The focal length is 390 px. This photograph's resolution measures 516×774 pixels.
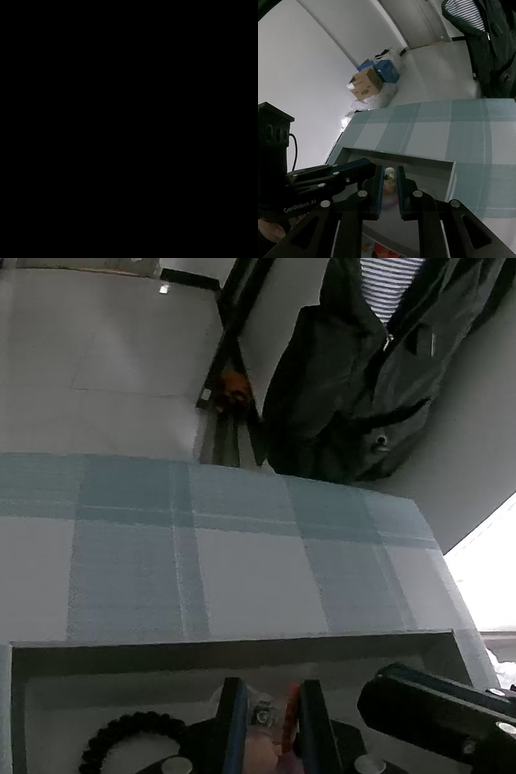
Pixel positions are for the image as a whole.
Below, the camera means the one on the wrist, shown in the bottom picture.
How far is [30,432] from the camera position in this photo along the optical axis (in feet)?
2.646

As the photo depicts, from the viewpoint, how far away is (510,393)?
0.367 m

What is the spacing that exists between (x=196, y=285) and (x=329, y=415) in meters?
2.033

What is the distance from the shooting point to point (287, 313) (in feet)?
3.044

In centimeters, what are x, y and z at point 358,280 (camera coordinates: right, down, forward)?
(9.5, -24.3, 33.2)

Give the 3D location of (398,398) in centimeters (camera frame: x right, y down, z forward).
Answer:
(16.3, -14.6, 43.2)

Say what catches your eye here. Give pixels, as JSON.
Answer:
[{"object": "black beaded bracelet", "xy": [125, 736]}, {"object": "small red-and-silver trinket", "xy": [292, 721]}]

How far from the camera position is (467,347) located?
1.411 feet

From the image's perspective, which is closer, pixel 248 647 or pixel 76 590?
pixel 248 647

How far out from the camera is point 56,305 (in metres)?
1.331

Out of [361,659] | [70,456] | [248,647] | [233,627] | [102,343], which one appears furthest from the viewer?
[102,343]

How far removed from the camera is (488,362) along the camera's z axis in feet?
1.307

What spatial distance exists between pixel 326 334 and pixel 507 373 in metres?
0.218

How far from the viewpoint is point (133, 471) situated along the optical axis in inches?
9.49

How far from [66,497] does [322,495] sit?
0.183 metres

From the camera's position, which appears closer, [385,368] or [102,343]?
[385,368]

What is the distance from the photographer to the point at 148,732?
13.4 cm

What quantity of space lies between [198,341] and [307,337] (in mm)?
1143
